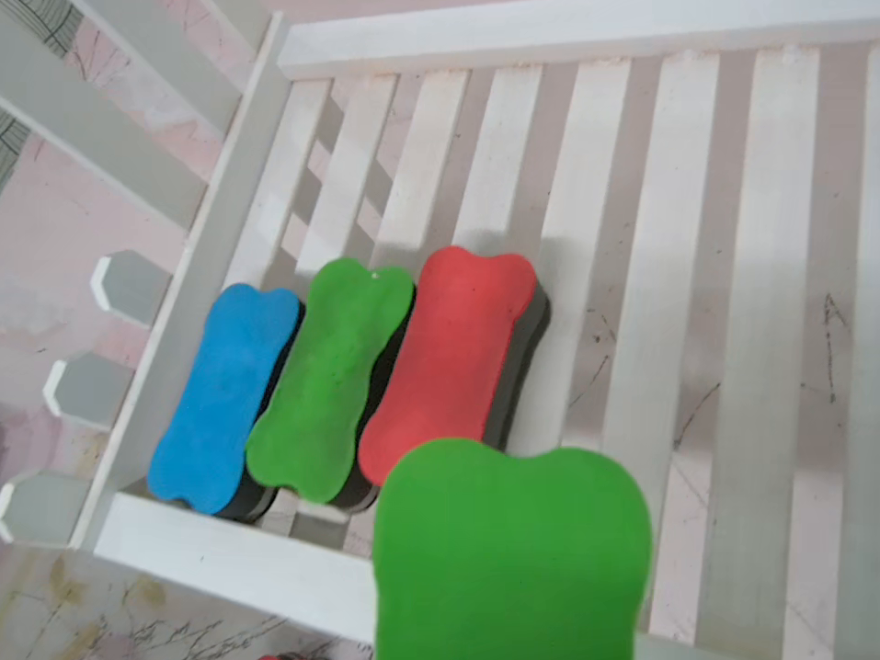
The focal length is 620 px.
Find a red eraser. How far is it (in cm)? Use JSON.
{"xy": [477, 324], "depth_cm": 17.6}
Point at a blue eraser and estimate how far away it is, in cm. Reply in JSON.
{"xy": [201, 477], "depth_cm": 19.1}
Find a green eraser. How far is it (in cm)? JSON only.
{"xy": [514, 542], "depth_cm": 8.3}
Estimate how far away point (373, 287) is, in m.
0.19
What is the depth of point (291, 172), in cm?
25.0
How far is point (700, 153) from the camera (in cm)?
19.4
